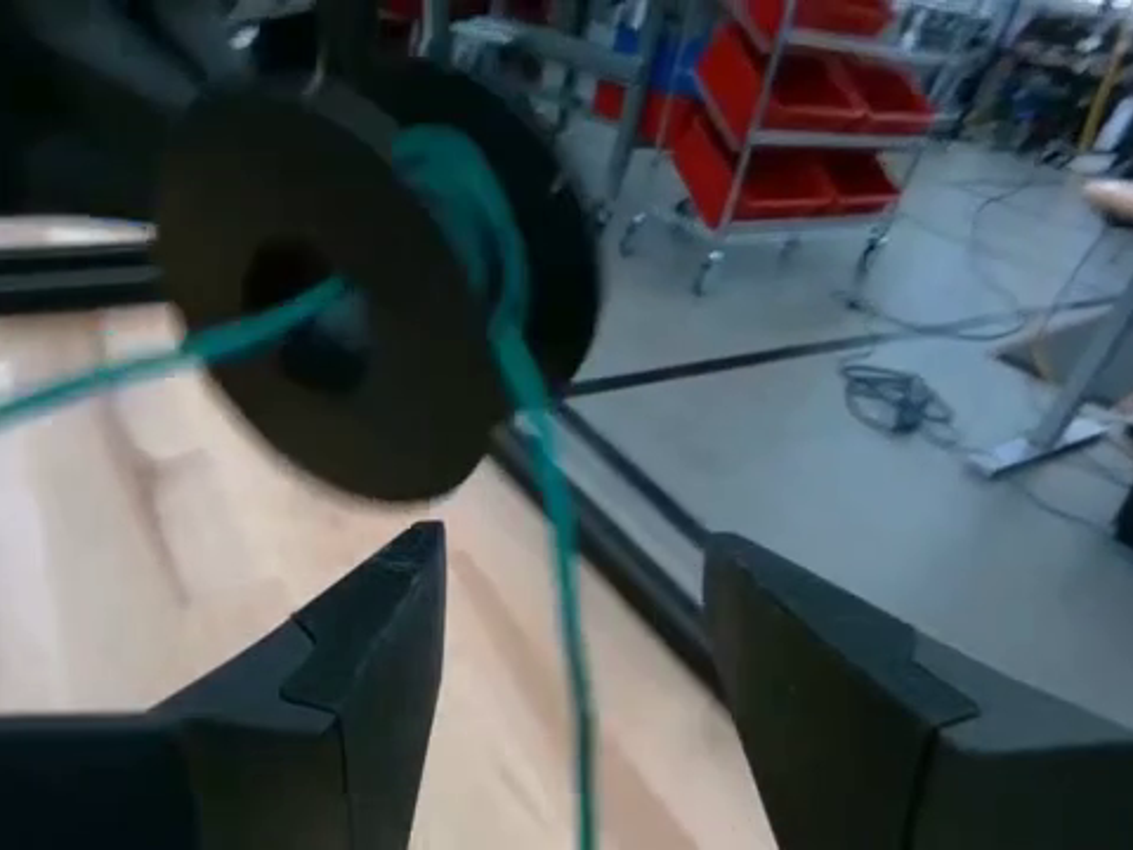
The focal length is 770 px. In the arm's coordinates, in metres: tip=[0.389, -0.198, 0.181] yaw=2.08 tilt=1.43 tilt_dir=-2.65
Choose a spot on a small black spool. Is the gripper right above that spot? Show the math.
Small black spool: at (376, 397)
Spot straight below the gripper: below the image
Gap right in the image ≈ -0.032 m
Gap up in the image ≈ 0.017 m
Image right, in the arm's axes = (cos(yaw), sin(yaw)) = (cos(2.08), sin(2.08)) = (-0.487, 0.873)
Image up, in the arm's axes = (-sin(yaw), cos(yaw)) = (-0.873, -0.487)
Move = gap right · image right + gap up · image up = -0.032 · (-0.487, 0.873) + 0.017 · (-0.873, -0.487) = (0.001, -0.036) m
Goal = tip + move = (0.389, -0.198) + (0.001, -0.036) = (0.390, -0.234) m
Distance to move = √(0.001² + (-0.036)²) = 0.036 m
Lined up (within 0.02 m)? 0.036 ≥ 0.02, so no
